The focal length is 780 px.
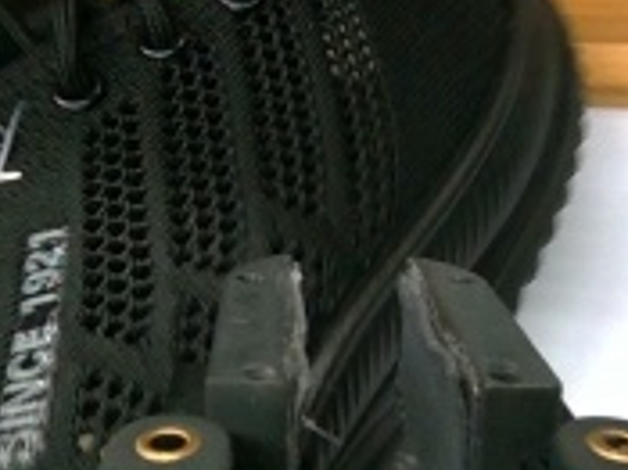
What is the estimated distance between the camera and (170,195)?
0.18 meters

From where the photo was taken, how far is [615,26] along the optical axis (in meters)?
0.26

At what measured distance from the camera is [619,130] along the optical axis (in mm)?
238

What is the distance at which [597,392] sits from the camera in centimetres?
18.3

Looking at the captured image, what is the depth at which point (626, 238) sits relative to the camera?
21.1cm

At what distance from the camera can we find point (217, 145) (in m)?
0.18

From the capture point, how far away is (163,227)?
17.9 cm

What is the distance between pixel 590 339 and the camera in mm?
193
